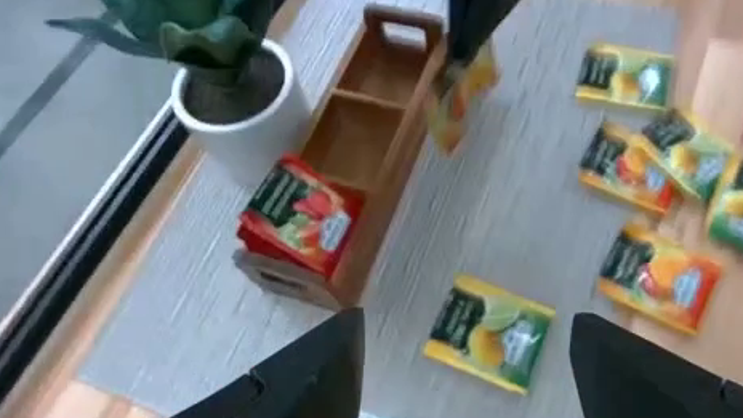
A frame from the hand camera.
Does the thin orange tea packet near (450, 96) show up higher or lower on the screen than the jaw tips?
higher

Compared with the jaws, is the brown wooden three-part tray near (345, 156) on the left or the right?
left

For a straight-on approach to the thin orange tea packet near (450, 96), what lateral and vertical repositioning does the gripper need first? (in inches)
left 0.0, up 1.4

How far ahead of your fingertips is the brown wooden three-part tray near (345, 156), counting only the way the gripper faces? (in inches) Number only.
13.3

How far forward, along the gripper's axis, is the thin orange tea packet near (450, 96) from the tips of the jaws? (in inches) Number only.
7.8

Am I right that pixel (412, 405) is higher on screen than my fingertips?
no

